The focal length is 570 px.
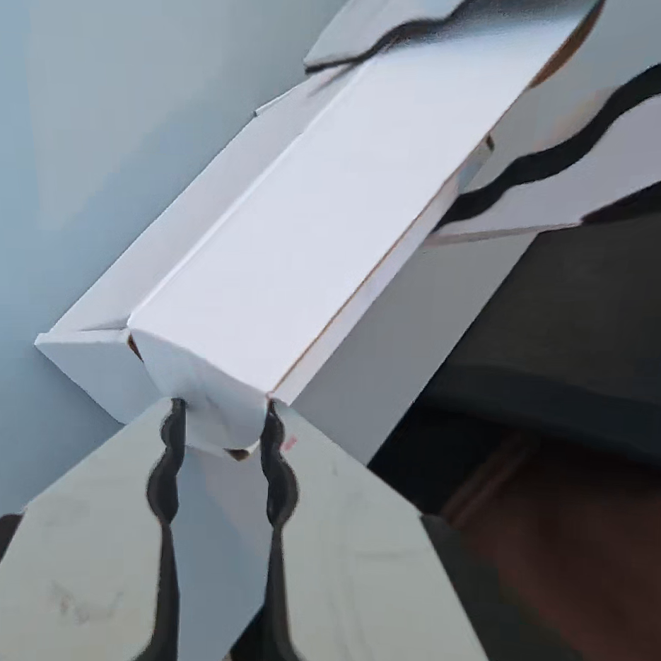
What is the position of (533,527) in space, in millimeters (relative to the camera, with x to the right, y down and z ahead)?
(123, 126, 364)

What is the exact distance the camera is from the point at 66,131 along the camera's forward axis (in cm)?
23.7

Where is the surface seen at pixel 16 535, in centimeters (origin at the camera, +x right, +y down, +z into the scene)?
(-4.9, 3.2, 7.8)

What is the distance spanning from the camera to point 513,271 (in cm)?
44.6

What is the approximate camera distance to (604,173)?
0.659 feet

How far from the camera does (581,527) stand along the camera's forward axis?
13.74 inches

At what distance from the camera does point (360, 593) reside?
0.076 meters

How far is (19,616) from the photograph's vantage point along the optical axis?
0.208 feet

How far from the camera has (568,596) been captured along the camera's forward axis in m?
0.320

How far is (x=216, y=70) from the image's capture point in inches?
11.19

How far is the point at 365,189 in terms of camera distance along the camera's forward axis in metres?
0.168

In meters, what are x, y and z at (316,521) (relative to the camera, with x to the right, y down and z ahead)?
(-0.002, 0.032, 0.090)
